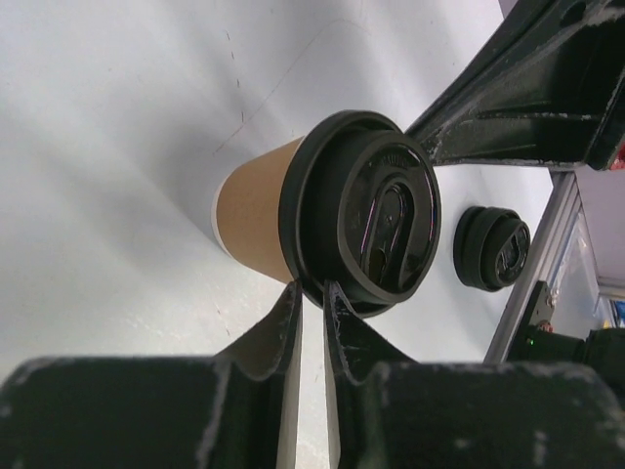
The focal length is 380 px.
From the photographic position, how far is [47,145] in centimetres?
16.3

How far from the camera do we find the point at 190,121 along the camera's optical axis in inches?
8.04

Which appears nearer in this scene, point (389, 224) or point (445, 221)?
point (389, 224)

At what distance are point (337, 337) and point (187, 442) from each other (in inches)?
2.44

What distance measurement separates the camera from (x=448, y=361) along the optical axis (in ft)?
1.32

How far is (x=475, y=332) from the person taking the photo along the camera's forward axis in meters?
0.44

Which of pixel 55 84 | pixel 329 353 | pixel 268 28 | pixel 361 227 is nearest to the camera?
pixel 329 353

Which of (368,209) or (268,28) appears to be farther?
(268,28)

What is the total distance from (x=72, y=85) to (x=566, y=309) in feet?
2.41

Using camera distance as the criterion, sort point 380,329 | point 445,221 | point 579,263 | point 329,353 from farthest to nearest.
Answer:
1. point 579,263
2. point 445,221
3. point 380,329
4. point 329,353

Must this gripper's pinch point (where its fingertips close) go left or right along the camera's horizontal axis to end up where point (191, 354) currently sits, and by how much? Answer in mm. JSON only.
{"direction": "left", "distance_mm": 67}

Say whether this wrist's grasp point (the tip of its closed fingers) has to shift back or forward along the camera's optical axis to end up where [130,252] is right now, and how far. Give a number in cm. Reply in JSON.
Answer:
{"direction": "forward", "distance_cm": 3.9}

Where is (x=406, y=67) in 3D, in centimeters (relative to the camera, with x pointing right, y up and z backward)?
(7.8, 14.5, -32.4)

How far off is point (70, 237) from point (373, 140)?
140 mm

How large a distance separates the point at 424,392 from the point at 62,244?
18.4cm

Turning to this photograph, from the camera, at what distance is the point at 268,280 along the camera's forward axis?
0.24 meters

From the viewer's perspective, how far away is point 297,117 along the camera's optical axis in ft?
0.82

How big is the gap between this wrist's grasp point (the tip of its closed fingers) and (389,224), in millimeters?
40

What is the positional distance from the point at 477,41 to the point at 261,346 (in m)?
0.43

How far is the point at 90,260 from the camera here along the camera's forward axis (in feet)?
0.58

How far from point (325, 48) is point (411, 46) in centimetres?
10.4

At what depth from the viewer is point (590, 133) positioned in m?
0.16

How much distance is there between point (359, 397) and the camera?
1.73 inches

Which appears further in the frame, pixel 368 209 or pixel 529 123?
pixel 529 123

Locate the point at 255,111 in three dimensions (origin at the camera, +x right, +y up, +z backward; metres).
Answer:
(-0.037, 0.076, -0.230)

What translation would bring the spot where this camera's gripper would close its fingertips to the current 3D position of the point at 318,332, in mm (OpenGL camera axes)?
(4, -51, -125)

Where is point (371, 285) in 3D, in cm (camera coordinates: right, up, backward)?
(2.1, -1.8, -14.4)
